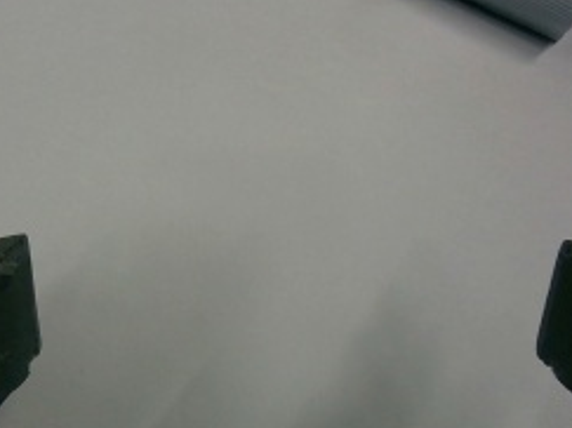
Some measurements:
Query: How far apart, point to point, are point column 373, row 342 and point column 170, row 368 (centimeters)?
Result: Approx. 5.8 centimeters
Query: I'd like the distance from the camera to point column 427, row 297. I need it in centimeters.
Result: Approx. 16.1 centimeters
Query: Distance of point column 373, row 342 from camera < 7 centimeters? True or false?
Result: False
